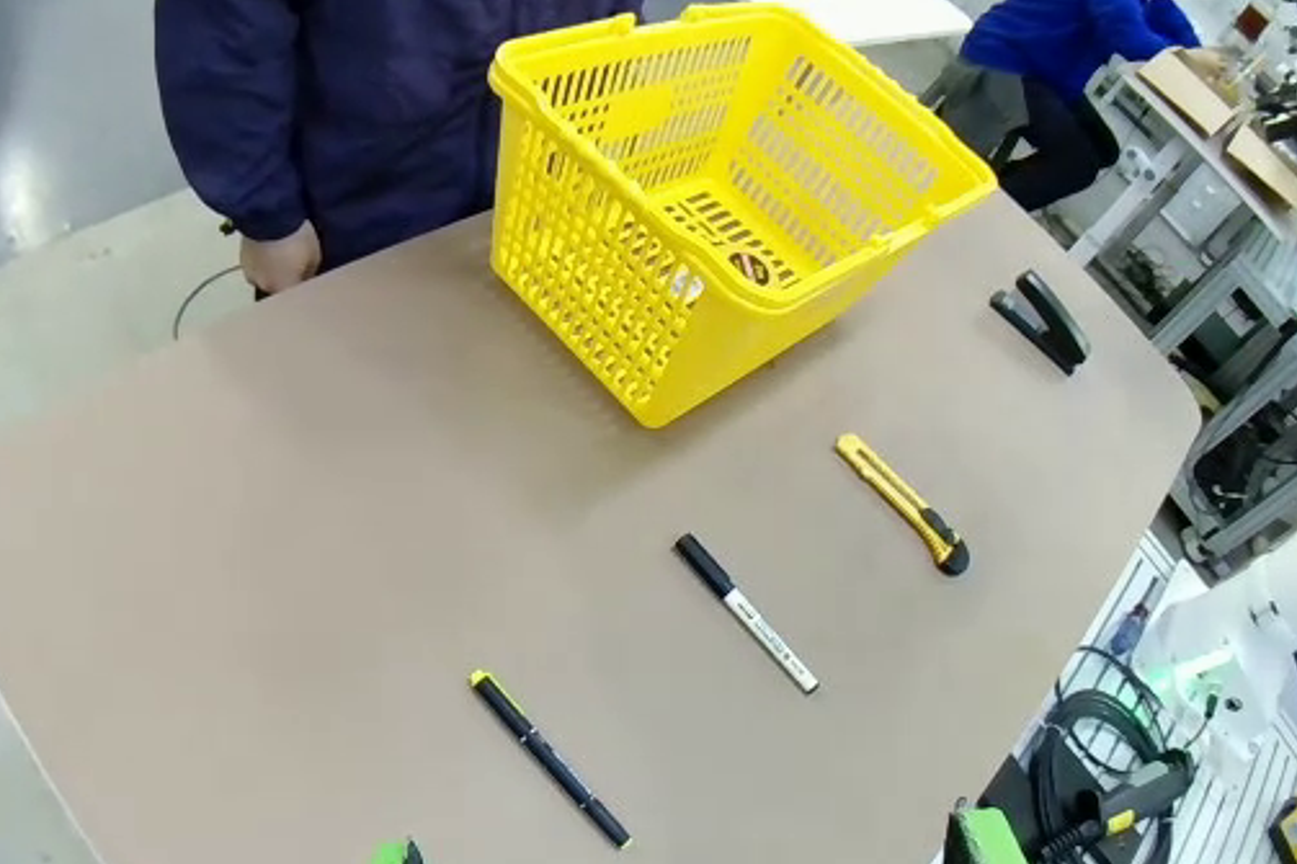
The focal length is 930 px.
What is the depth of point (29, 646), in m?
0.46
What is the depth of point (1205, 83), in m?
1.99
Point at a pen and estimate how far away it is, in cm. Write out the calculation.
Location: (547, 759)
Opposite edges: (473, 674), (623, 844)
Size in the image = √((623 − 473)² + (844 − 674)²) = 227 px
True size ≈ 13.2 cm
Distance = focal length × true size ÷ size in the image = 930 × 13.2 ÷ 227 = 54.1 cm
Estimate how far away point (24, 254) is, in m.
1.57
